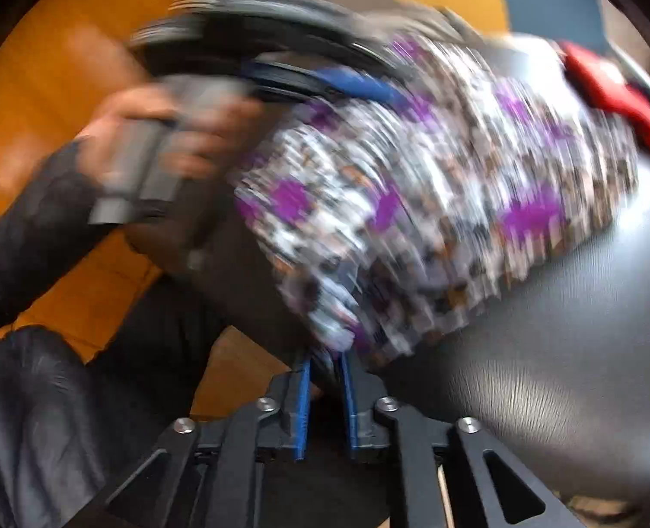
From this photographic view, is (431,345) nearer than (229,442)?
No

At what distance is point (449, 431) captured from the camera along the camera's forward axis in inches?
2.71

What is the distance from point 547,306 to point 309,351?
136 millimetres

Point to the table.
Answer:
[562,346]

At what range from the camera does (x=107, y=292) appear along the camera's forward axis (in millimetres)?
1040

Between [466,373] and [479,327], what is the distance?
0.026 metres

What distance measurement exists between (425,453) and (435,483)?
0.035 feet

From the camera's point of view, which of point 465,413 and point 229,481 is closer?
point 229,481

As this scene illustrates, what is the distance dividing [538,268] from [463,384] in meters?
0.084

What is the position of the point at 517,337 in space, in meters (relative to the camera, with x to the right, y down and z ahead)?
(0.106, 0.038, 0.114)

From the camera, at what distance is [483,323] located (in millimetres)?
126

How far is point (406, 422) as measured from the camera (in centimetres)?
6.8

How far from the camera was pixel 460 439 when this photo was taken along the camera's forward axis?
60 millimetres

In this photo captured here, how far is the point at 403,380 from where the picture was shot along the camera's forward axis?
13.3 centimetres

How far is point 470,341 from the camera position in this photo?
4.91 inches

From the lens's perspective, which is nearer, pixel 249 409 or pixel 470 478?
pixel 470 478

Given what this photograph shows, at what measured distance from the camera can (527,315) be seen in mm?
116

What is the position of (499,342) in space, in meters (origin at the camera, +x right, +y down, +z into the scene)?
(0.095, 0.041, 0.117)
